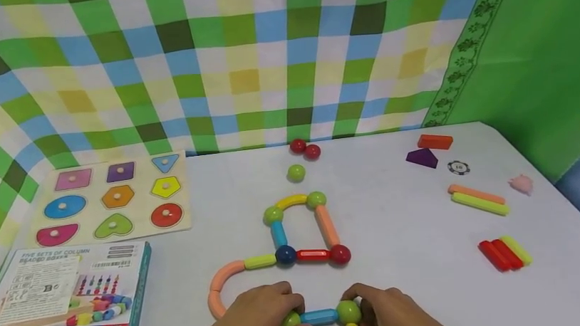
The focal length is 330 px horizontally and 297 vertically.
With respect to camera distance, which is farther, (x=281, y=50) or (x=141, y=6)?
(x=281, y=50)

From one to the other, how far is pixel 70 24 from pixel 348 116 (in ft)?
1.739

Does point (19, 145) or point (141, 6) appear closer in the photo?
point (141, 6)

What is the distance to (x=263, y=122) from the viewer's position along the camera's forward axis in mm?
696

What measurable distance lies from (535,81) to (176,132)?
2.294ft

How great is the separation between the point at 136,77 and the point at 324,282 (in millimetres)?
490

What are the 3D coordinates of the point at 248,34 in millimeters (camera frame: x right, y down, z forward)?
(-68, -231, 535)

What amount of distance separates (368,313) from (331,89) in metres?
0.424

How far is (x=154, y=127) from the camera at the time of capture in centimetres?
65.8

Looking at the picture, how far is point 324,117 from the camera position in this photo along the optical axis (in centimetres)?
71.4

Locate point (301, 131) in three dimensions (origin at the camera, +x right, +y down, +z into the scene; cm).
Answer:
(2.4, -7.7, 73.2)

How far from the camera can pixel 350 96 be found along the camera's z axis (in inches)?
26.45

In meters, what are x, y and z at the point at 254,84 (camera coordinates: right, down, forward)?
(-0.067, -0.163, 0.616)

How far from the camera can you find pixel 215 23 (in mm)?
514

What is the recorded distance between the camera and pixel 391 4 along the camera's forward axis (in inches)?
21.15

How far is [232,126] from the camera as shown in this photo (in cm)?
69.3

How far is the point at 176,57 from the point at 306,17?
0.747ft

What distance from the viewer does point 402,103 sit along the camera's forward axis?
2.373 feet

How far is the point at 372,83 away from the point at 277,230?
35.5 centimetres

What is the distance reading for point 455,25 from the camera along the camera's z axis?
59.8 centimetres
